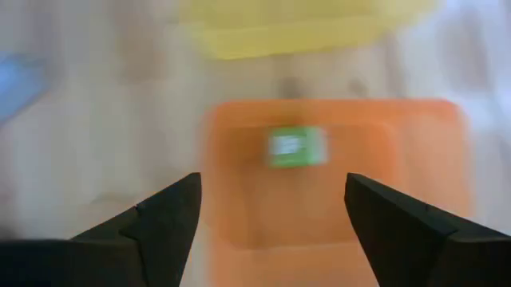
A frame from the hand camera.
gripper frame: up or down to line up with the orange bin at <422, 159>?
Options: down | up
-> down
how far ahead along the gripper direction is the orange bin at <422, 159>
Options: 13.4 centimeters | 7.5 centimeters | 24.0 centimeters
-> 13.4 centimeters
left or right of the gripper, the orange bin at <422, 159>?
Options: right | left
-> right
